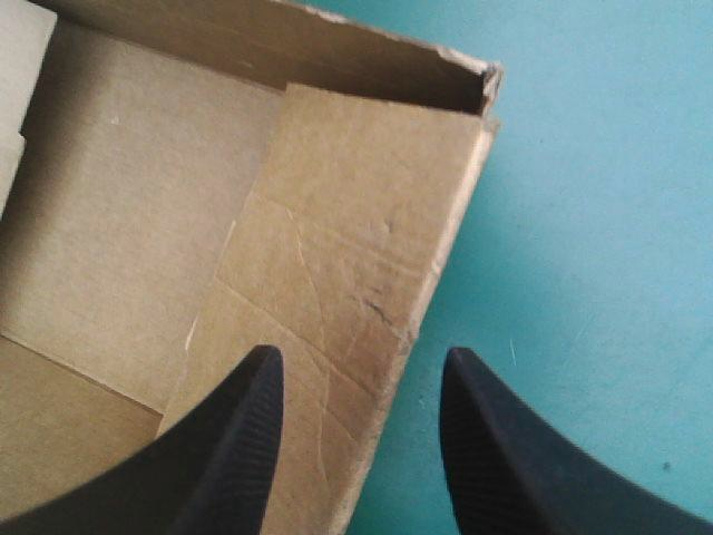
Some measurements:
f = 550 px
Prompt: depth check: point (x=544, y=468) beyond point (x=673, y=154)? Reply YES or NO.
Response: NO

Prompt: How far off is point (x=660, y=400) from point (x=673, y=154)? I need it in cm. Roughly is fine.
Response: 10 cm

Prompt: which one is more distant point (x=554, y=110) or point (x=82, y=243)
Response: point (x=82, y=243)

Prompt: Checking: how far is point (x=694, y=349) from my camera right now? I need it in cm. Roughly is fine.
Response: 22 cm

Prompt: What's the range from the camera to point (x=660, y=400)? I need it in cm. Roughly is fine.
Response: 22 cm

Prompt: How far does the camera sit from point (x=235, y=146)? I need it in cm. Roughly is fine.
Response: 26 cm

